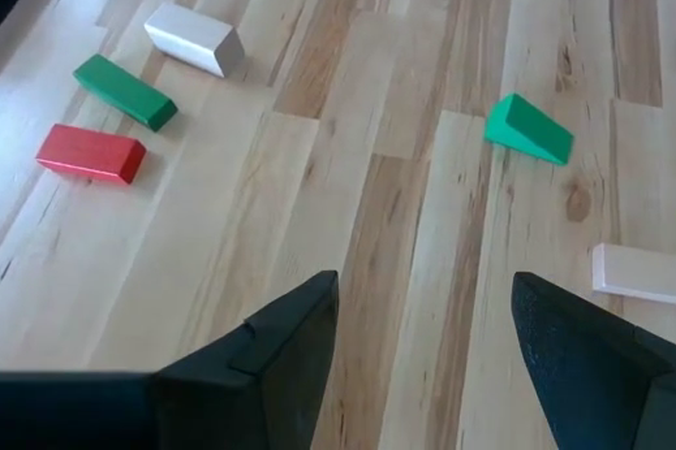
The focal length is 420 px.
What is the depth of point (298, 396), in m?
0.073
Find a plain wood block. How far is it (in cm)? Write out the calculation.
Pixel: (646, 275)
Edge pixels: (640, 298), (648, 251)
Span in pixels = sqrt((648 - 640)^2 + (298 - 251)^2) = 48 px
Physical span: about 3.2 cm
Depth = focal length * physical span / span in pixels = 420 * 3.2 / 48 = 28.0 cm
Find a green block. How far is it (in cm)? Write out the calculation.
Pixel: (108, 81)
Edge pixels: (81, 65), (169, 119)
Span in pixels = sqrt((169 - 81)^2 + (119 - 65)^2) = 103 px
Physical span: about 8.0 cm
Depth = focal length * physical span / span in pixels = 420 * 8.0 / 103 = 32.6 cm
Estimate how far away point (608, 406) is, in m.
0.069
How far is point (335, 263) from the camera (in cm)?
28.1
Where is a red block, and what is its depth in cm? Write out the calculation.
Pixel: (80, 151)
Edge pixels: (42, 144), (140, 163)
Span in pixels = sqrt((140 - 42)^2 + (163 - 144)^2) = 100 px
Physical span: about 6.5 cm
Depth = focal length * physical span / span in pixels = 420 * 6.5 / 100 = 27.3 cm
